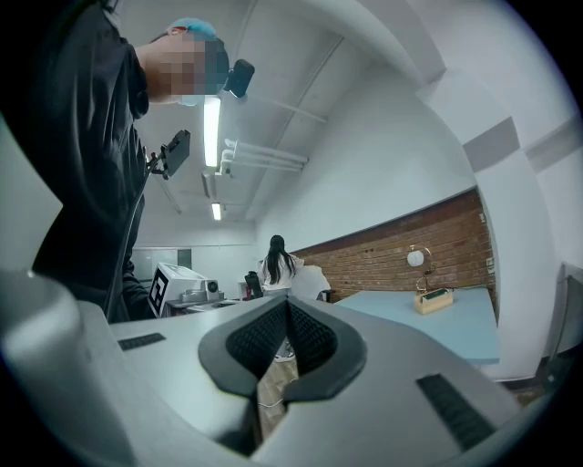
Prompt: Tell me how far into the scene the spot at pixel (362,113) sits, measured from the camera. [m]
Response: It's roughly 1.15 m from the lens.

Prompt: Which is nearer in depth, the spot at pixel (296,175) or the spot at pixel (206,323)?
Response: Closer: the spot at pixel (206,323)

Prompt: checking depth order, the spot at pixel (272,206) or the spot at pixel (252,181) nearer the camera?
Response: The spot at pixel (252,181) is in front.

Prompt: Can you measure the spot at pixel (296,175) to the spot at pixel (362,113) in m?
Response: roughly 1.54 m

